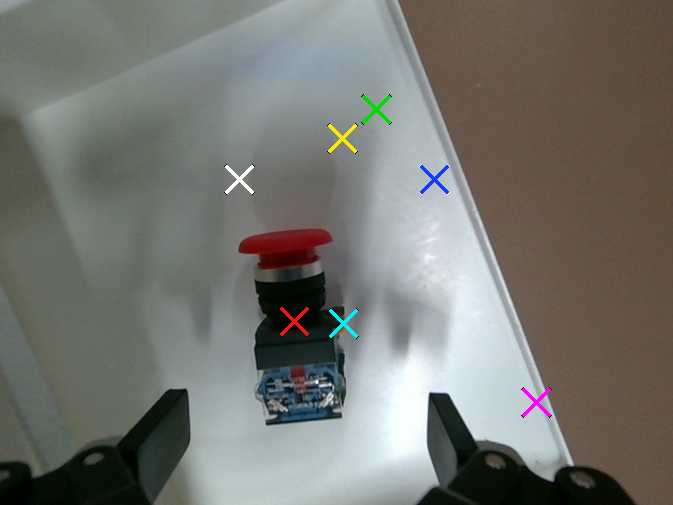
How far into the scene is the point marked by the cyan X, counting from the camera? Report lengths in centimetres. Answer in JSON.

{"estimate_cm": 18.3}

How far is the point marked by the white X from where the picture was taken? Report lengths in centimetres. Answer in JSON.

{"estimate_cm": 20.2}

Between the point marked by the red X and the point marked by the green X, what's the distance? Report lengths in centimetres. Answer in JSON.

{"estimate_cm": 10.8}

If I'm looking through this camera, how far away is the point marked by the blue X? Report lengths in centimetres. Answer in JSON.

{"estimate_cm": 20.3}

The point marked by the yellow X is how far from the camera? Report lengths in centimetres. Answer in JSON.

{"estimate_cm": 19.7}

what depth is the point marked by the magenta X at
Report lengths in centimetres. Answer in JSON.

{"estimate_cm": 21.6}

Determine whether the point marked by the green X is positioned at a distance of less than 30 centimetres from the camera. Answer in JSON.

{"estimate": true}

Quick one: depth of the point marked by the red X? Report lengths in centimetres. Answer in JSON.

{"estimate_cm": 17.6}

